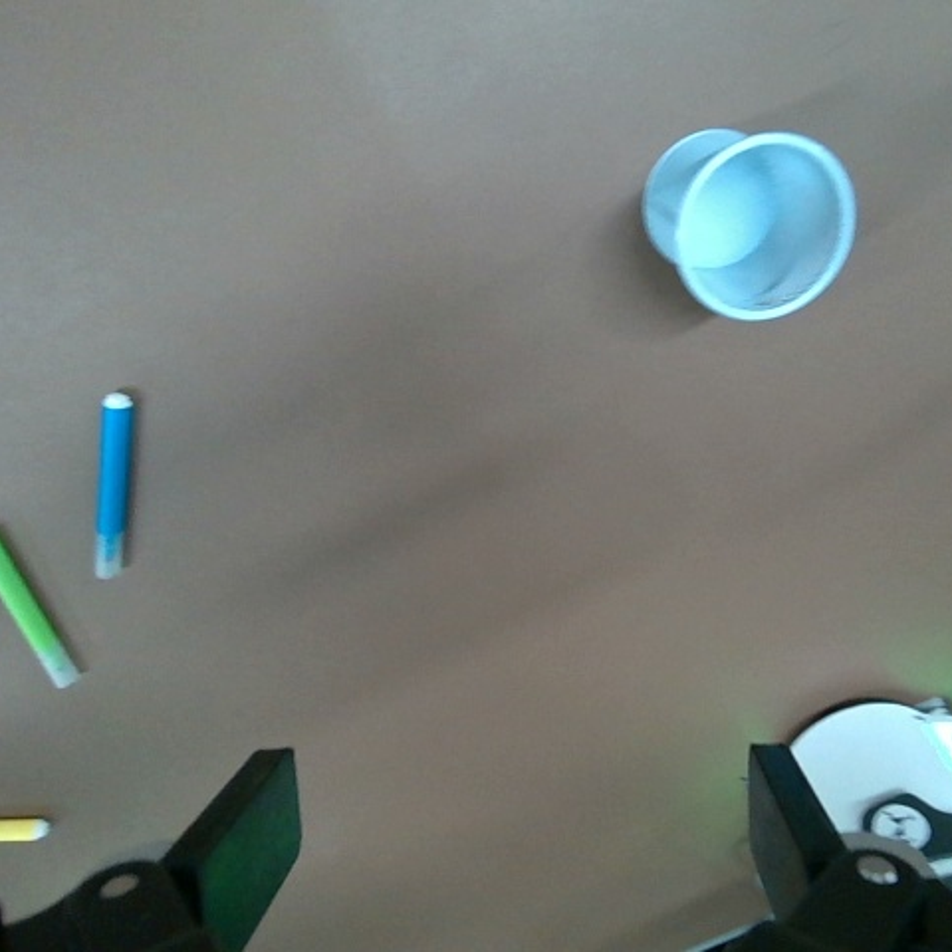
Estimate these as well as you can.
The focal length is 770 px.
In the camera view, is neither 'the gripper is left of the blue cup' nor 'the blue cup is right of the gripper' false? Yes.
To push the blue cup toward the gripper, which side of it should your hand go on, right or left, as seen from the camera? Right.
